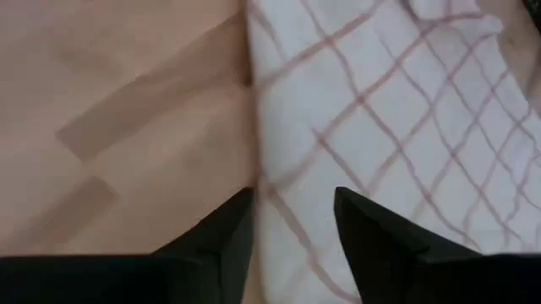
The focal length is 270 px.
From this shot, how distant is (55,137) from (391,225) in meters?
0.15

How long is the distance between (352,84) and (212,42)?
11.2cm

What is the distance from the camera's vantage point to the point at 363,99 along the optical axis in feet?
0.73

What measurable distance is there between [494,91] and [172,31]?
14.84 inches

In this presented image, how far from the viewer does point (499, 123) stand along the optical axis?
32.9 centimetres

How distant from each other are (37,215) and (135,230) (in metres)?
0.04

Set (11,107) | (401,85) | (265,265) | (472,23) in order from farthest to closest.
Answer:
1. (472,23)
2. (401,85)
3. (265,265)
4. (11,107)

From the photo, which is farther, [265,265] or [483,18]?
[483,18]

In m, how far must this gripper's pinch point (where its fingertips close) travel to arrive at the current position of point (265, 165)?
0.07

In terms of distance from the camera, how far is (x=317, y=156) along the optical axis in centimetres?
19.1

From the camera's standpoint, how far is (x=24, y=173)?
0.399ft

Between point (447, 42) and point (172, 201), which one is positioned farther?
point (447, 42)

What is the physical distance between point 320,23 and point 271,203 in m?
0.14

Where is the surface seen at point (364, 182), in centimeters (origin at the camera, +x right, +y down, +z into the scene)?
(7.0, 2.1, 20.9)

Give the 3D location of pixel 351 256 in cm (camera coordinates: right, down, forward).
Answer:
(2.6, 3.4, 9.0)

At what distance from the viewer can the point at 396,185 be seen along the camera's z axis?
22.6cm

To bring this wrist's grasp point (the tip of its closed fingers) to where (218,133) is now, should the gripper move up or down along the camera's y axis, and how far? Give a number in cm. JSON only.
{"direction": "up", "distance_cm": 3.2}

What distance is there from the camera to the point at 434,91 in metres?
0.27

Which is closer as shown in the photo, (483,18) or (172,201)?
(172,201)

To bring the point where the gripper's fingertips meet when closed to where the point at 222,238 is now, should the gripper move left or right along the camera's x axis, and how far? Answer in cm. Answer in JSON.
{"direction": "left", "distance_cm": 2.2}

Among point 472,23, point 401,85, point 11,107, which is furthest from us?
point 472,23

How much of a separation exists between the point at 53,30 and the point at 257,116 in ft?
0.37

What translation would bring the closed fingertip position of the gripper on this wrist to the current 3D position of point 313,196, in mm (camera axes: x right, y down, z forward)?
(17, 9, 76)

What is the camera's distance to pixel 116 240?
134 mm

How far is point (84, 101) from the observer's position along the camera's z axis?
5.34 inches

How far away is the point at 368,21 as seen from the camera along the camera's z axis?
23.9cm

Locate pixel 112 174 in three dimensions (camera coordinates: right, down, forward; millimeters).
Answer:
(-81, 10, 137)
